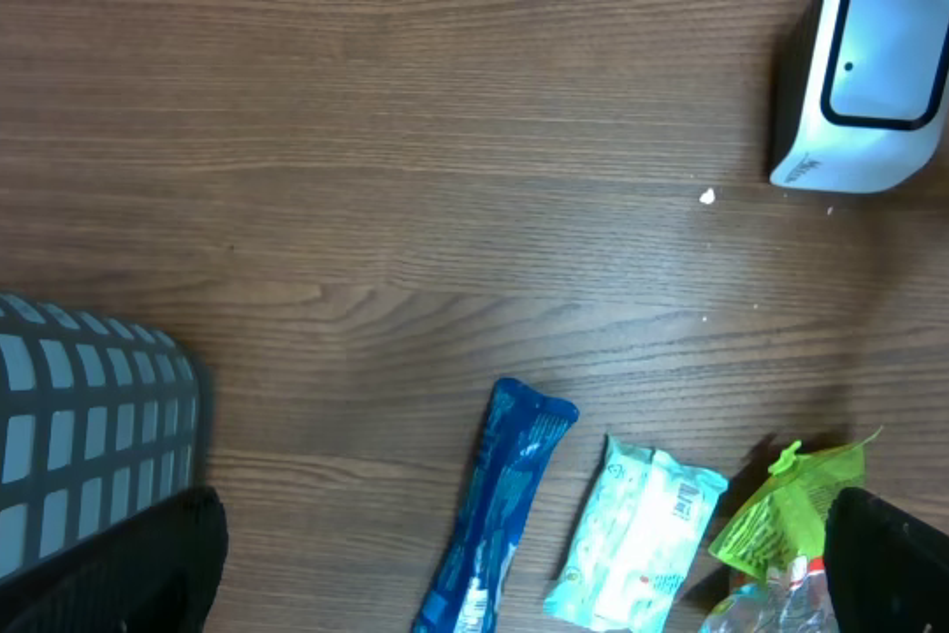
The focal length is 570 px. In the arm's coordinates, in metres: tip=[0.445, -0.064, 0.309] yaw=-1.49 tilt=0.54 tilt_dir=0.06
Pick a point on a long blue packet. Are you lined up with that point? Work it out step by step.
Long blue packet: at (533, 419)
Where the gripper would land: (509, 405)
Offset right in the image ≈ 0.015 m
Offset up in the image ≈ -0.008 m
Image right, in the arm's axes = (cos(yaw), sin(yaw)) = (cos(-1.49), sin(-1.49)) = (0.081, -0.997)
Image up, in the arm's axes = (-sin(yaw), cos(yaw)) = (0.997, 0.081)
Move = offset right × image right + offset up × image up = 0.015 × (0.081, -0.997) + (-0.008) × (0.997, 0.081) = (-0.007, -0.016) m
Goal = tip + move = (0.445, -0.064) + (-0.007, -0.016) = (0.438, -0.080) m
Distance to move = √((-0.007)² + (-0.016)²) = 0.017 m
Lined up (within 0.02 m)? 0.017 < 0.02, so yes
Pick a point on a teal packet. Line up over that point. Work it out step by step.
Teal packet: at (652, 500)
Where the gripper would land: (509, 405)
Offset right in the image ≈ 0.093 m
Offset up in the image ≈ -0.061 m
Image right, in the arm's axes = (cos(yaw), sin(yaw)) = (cos(-1.49), sin(-1.49)) = (0.081, -0.997)
Image up, in the arm's axes = (-sin(yaw), cos(yaw)) = (0.997, 0.081)
Move = offset right × image right + offset up × image up = 0.093 × (0.081, -0.997) + (-0.061) × (0.997, 0.081) = (-0.053, -0.098) m
Goal = tip + move = (0.445, -0.064) + (-0.053, -0.098) = (0.392, -0.162) m
Distance to move = √((-0.053)² + (-0.098)²) = 0.111 m
Lined up already (within 0.02 m)? 0.111 ≥ 0.02, so no
